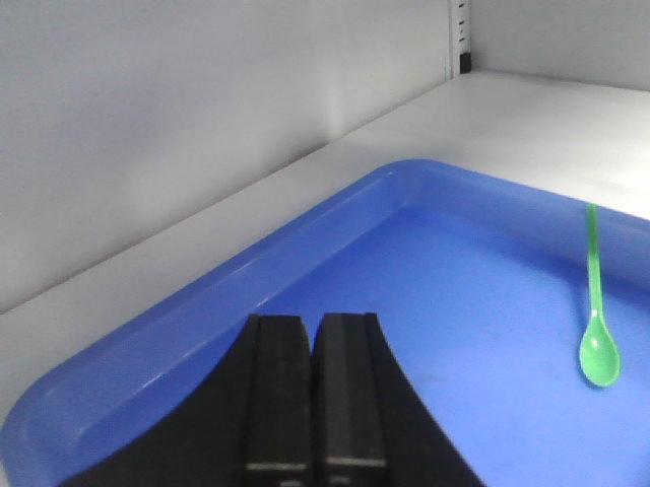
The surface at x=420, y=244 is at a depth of thirty-five centimetres.
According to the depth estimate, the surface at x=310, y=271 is thirty-five centimetres from the camera.
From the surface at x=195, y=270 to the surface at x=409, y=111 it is thirty-two centimetres.
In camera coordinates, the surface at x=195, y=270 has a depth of thirty-eight centimetres.
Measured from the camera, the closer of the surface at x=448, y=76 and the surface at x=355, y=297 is the surface at x=355, y=297.
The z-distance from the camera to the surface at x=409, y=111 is fifty-eight centimetres.
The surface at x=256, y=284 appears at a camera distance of thirty-three centimetres.
